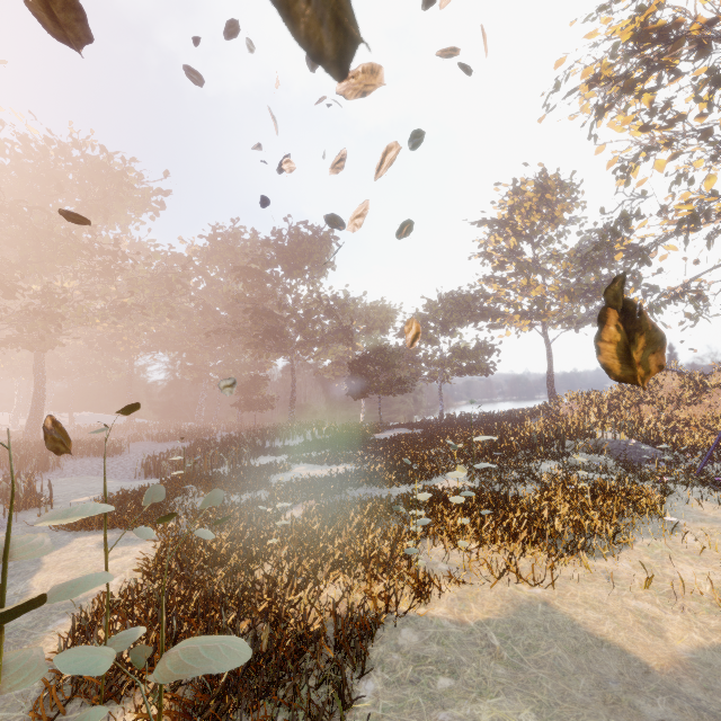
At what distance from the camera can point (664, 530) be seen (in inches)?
292

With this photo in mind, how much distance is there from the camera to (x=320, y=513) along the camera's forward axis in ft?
32.9

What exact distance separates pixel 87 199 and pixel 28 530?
144 ft

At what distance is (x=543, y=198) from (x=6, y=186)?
6021 cm

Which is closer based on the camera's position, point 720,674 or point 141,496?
point 720,674

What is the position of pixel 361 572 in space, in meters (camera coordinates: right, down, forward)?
(0.01, 3.83, 6.50)

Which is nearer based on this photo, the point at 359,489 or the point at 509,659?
the point at 509,659

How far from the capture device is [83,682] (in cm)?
423

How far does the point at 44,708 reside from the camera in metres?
3.91

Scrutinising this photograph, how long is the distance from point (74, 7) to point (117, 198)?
5331 centimetres

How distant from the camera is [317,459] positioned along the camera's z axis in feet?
59.3

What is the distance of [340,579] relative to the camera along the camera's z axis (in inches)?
248

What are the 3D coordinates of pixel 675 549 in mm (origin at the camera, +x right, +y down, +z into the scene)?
(5906, 3539, 6762)

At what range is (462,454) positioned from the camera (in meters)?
17.0

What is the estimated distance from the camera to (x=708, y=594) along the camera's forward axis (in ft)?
18.0

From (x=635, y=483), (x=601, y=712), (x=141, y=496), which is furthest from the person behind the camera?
(x=141, y=496)

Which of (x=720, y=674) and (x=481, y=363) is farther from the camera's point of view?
(x=481, y=363)

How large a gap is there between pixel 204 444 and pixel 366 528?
913 inches

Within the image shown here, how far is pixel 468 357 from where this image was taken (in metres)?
48.9

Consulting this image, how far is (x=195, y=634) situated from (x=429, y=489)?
8001 millimetres

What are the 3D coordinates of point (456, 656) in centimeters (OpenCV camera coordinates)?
(118, 361, 440)

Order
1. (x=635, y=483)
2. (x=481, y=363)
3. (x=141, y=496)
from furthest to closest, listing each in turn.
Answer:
(x=481, y=363) > (x=141, y=496) > (x=635, y=483)

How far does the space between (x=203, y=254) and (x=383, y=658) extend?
6383cm
